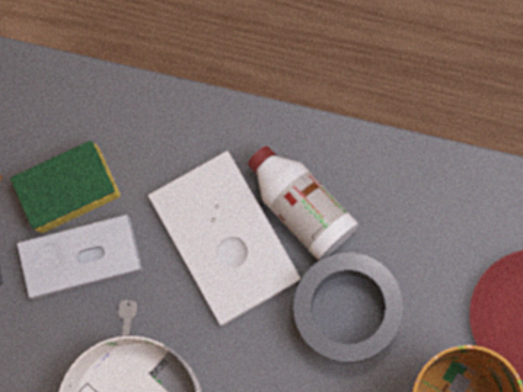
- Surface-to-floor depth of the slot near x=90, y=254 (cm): 0.9 cm
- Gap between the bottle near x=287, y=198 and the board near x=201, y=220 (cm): 0.9 cm
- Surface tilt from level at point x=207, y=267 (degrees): 0 deg
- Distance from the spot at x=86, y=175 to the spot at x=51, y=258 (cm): 9.6 cm
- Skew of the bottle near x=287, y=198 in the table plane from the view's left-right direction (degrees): 48 deg
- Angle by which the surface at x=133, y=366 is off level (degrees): 0 deg
